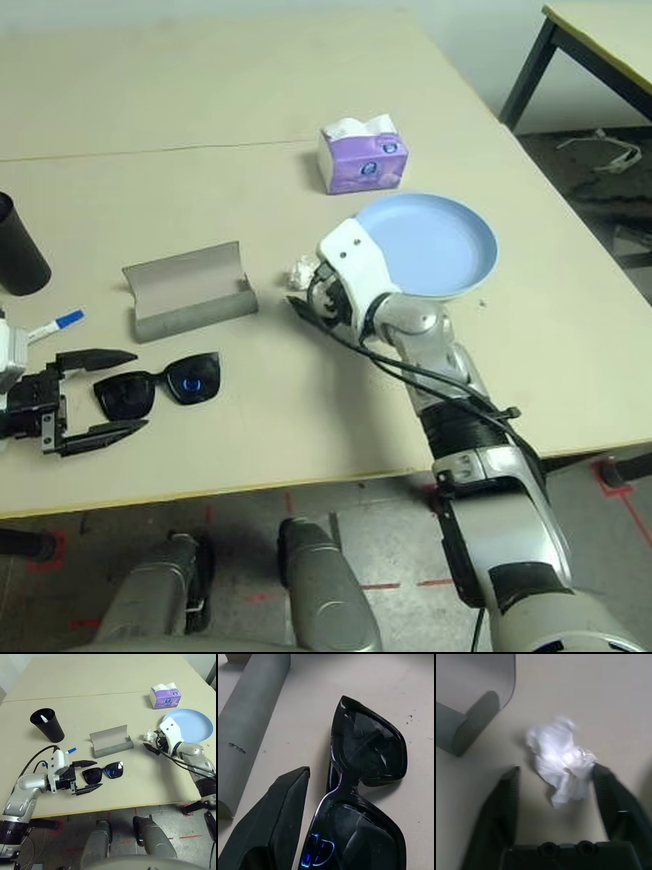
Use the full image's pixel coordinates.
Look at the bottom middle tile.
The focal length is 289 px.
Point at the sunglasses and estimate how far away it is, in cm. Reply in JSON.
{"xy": [365, 810], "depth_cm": 14.7}
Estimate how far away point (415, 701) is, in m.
0.231
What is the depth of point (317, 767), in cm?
18.6
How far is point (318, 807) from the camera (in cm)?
13.8
